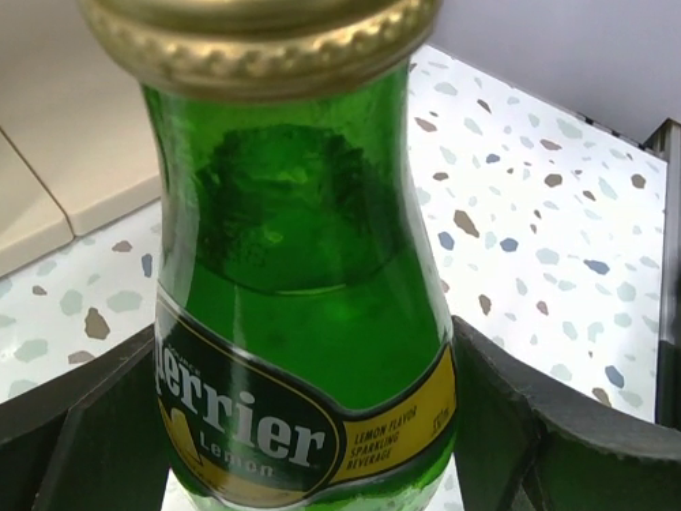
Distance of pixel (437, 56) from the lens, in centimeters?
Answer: roughly 50.6 cm
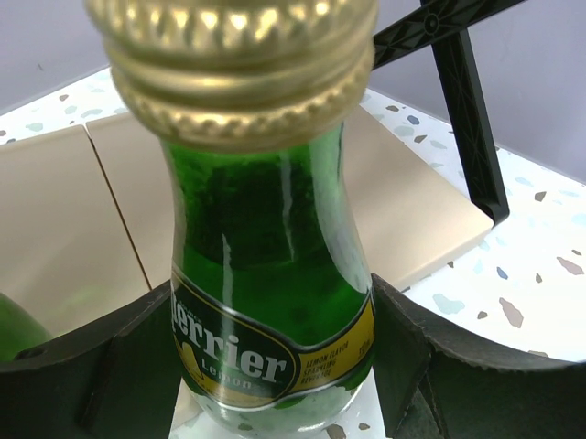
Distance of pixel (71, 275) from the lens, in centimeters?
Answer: roughly 21.2 cm
